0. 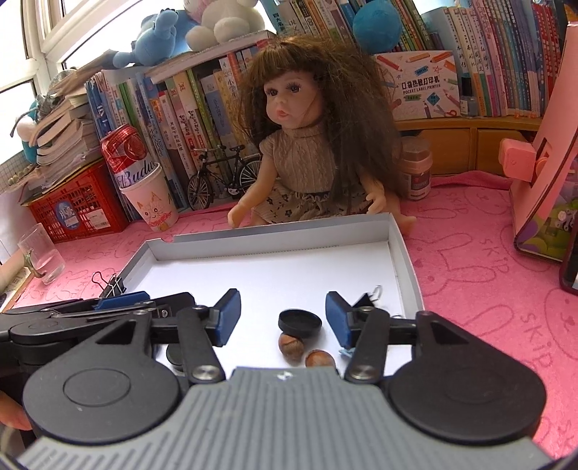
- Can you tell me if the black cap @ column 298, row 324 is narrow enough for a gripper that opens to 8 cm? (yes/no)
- Yes
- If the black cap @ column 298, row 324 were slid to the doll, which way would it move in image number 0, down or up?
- Up
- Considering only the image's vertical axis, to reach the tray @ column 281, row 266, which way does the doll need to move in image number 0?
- Down
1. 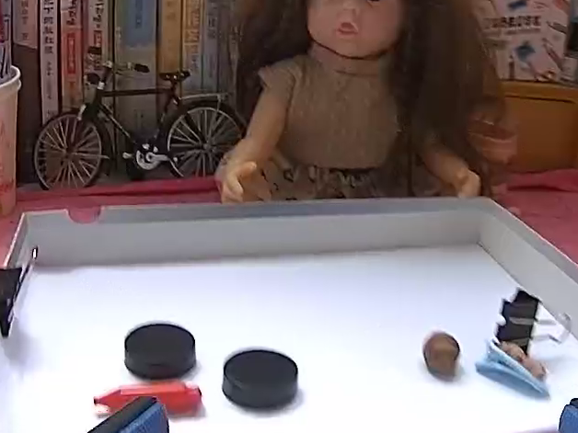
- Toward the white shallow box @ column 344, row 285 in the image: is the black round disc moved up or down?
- Up
